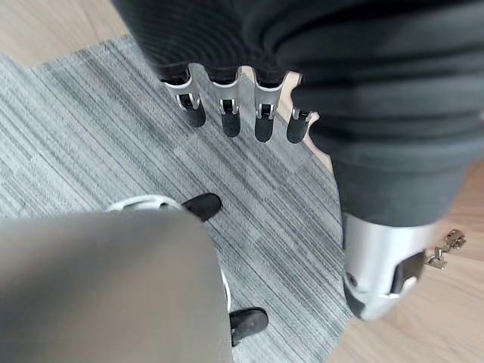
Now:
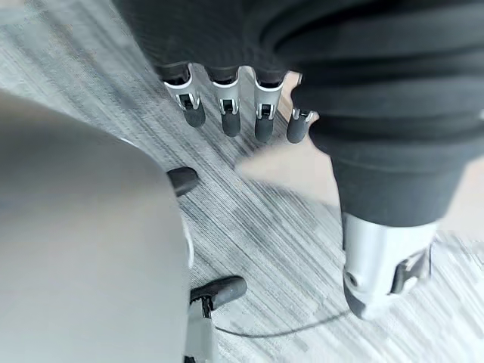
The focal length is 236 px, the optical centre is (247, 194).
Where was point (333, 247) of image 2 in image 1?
hidden
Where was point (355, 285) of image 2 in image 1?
on the gripper
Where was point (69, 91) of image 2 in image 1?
[109, 129]
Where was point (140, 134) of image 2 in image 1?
[171, 166]
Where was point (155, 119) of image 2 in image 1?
[185, 152]
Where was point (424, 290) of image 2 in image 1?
hidden
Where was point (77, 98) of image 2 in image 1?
[115, 135]
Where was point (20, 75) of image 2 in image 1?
[67, 115]
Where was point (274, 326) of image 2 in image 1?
out of view
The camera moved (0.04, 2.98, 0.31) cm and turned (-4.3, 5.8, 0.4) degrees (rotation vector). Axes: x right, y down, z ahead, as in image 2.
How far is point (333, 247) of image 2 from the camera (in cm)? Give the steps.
In image 1: hidden, so can't triangulate
Estimated depth ≈ 70.4 cm
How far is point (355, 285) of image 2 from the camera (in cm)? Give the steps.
In image 1: it moves with the camera, so can't triangulate
Estimated depth ≈ 8.1 cm
